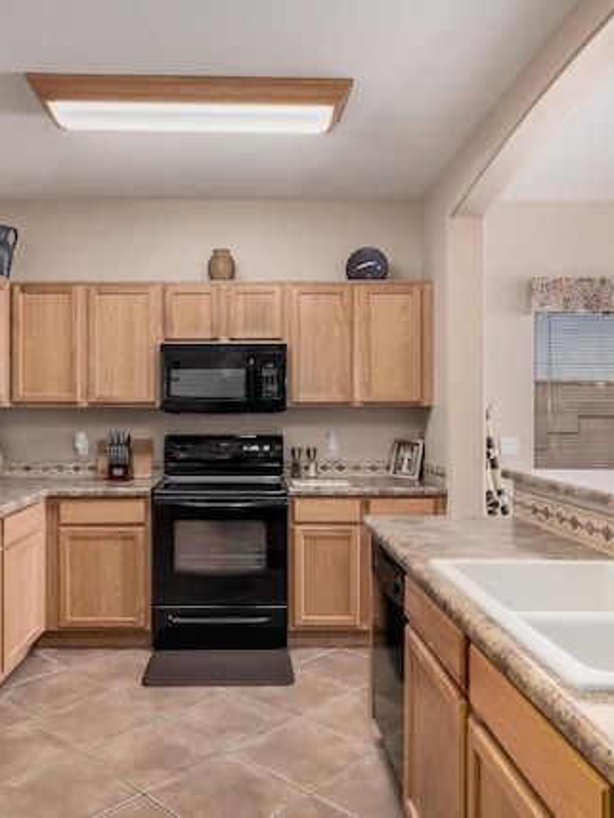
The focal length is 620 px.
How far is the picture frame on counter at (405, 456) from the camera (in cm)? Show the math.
Opposite edges: (407, 439), (407, 478)
Actual size ~ 26.0 cm
Size in pixels = 478 - 439 = 39 px
Distance from the camera = focal length * actual size / size in pixels = 620 * 26.0 / 39 = 413.3 cm
